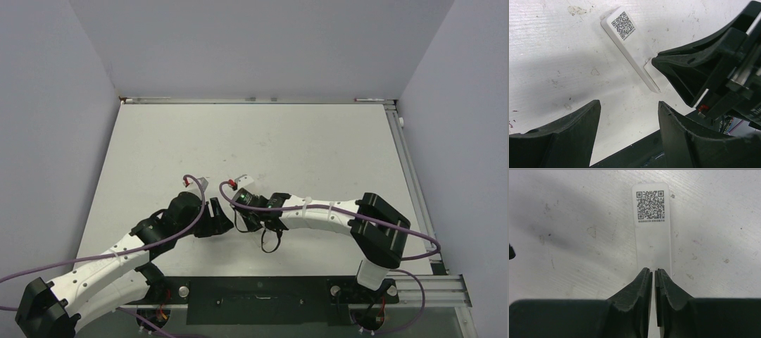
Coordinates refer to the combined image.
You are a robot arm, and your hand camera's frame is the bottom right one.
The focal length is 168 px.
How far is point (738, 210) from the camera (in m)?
0.175
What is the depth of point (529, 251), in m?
0.192
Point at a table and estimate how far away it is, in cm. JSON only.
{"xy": [745, 216], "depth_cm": 17.7}
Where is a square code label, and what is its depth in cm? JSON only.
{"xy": [650, 203], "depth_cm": 15.5}
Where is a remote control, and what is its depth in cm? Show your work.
Location: (652, 235)
Opposite edges: (650, 183), (655, 270)
Span in the image = √((655 − 650)² + (270 − 183)²) = 87 px
Actual span ≈ 8.3 cm
Depth = focal length × actual span ÷ span in the image = 168 × 8.3 ÷ 87 = 16.0 cm
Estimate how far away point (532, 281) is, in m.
0.202
